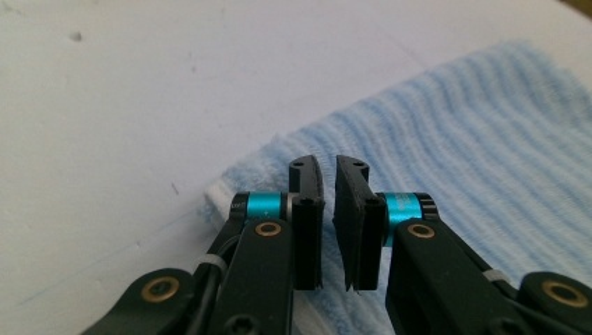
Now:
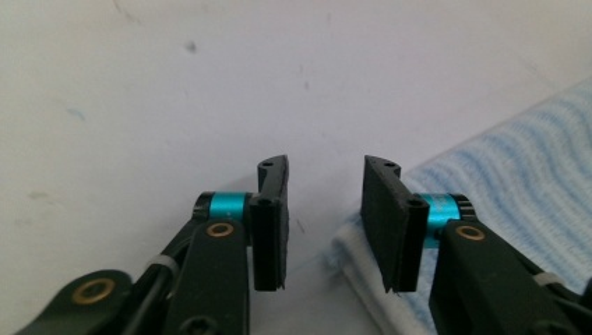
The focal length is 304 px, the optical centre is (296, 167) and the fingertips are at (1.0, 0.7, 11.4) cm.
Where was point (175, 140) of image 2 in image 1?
[52, 120]
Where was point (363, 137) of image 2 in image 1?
[247, 112]
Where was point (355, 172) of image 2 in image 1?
[234, 142]
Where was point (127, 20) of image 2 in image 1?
[6, 11]
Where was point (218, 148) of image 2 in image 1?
[98, 126]
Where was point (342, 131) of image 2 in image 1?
[226, 108]
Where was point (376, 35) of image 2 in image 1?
[267, 26]
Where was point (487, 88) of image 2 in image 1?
[367, 67]
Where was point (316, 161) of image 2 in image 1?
[196, 133]
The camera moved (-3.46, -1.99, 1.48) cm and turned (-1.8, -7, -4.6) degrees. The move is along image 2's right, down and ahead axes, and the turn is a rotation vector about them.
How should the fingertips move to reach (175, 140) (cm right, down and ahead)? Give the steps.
In image 1: (52, 120)
Lens distortion: small
Without the rotation = (52, 120) rotated by (1.8, 7, 4.6) degrees = (111, 98)
Parallax in x = 111 - 175 = -64 px
Pixels from centre = 111 - 296 = -185 px
Depth = (focal length * move right - pixels from centre * move ahead) / parallax = (304 * (-3.46) - (-185) * 1.48) / (-64) = (-1051.84 - (-273.8)) / (-64) = -778.04 / (-64) = 12.2 cm
Right of the camera = (x - centre x) * depth / focal length = (175 - 296) * 12.2 / 304 = -4.9 cm
Down from the camera = (y - centre y) * depth / focal length = (140 - 167) * 12.2 / 304 = -1.1 cm
From the fingertips = (right, down, depth) - fingertips = (-4.9, -1.1, 12.2) - (1.0, 0.7, 11.4) = (-5.9, -1.8, 0.8) cm
Between the fingers? no
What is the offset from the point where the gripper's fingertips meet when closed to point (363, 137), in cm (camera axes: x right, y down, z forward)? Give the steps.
In image 1: (247, 112)
Lens distortion: small
Without the rotation = (247, 112) rotated by (1.8, 7, 4.6) degrees = (289, 100)
Parallax in x = 289 - 363 = -74 px
Pixels from centre = 289 - 296 = -7 px
Depth = (focal length * move right - pixels from centre * move ahead) / parallax = (304 * (-3.46) - (-7) * 1.48) / (-74) = (-1051.84 - (-10.36)) / (-74) = -1041.48 / (-74) = 14.1 cm
Right of the camera = (x - centre x) * depth / focal length = (363 - 296) * 14.1 / 304 = 3.1 cm
Down from the camera = (y - centre y) * depth / focal length = (137 - 167) * 14.1 / 304 = -1.4 cm
From the fingertips = (right, down, depth) - fingertips = (3.1, -1.4, 14.1) - (1.0, 0.7, 11.4) = (2.1, -2.1, 2.7) cm
Between the fingers? no
